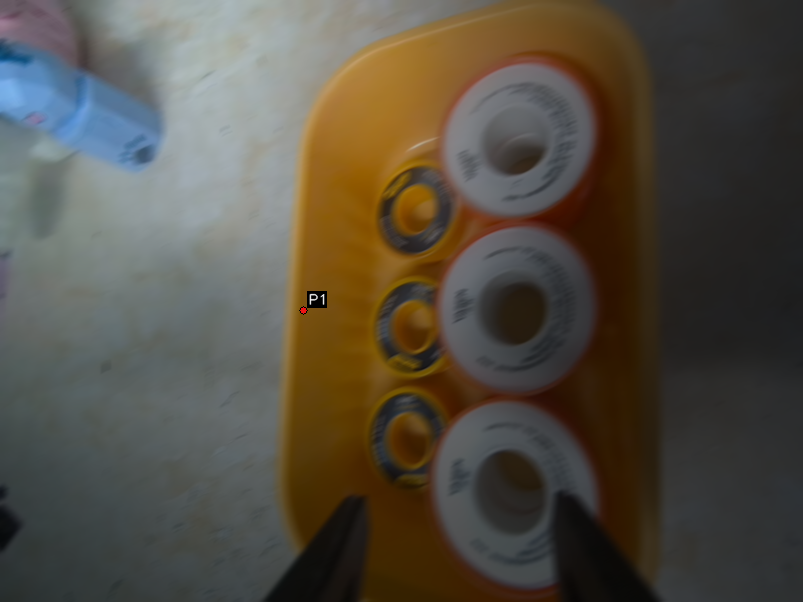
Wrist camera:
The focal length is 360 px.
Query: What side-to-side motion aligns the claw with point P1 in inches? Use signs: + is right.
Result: -2.9
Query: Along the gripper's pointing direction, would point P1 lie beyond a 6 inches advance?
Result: No.
